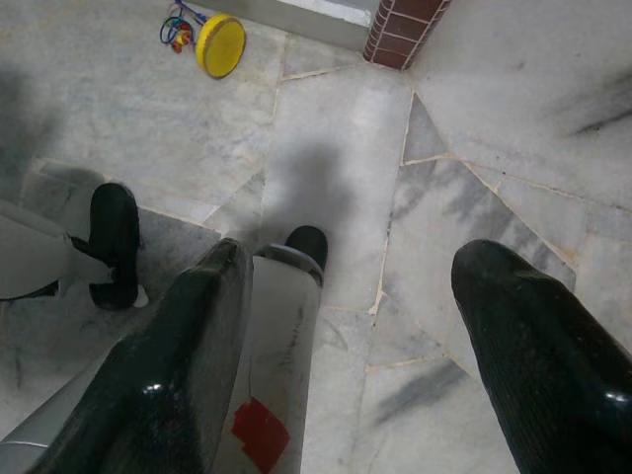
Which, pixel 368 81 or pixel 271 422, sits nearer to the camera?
pixel 271 422

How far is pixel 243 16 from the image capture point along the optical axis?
593 millimetres

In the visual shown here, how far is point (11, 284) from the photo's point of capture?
1.118 feet

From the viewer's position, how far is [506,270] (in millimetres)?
80

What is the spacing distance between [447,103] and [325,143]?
19.9 centimetres

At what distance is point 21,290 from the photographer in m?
0.354

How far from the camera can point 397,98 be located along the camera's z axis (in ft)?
2.013

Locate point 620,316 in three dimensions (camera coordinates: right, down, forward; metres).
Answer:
(0.494, 0.133, 0.637)

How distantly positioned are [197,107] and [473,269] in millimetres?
607

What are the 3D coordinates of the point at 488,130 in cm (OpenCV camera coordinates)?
(27.0, -16.0, 61.6)

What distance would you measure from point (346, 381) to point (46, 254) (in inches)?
18.18

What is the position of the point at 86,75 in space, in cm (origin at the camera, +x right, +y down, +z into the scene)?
(-35.5, -24.6, 61.6)

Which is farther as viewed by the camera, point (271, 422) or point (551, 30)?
point (551, 30)

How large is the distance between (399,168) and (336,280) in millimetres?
203

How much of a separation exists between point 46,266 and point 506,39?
67.9cm

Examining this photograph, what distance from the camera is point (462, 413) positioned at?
646 mm

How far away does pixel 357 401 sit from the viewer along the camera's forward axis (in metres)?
0.647

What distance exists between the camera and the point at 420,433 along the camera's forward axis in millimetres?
650

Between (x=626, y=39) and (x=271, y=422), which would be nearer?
(x=271, y=422)

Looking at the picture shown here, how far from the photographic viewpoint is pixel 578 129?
0.616m

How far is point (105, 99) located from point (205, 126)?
0.163 m
